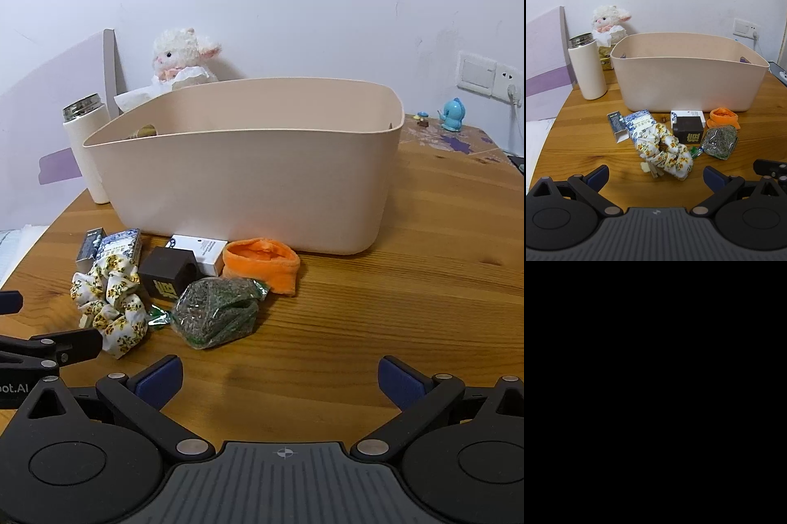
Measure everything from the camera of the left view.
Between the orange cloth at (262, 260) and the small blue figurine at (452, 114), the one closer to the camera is the orange cloth.
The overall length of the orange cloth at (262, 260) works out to 61 millimeters.
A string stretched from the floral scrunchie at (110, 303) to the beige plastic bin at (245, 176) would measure 140 millimeters.
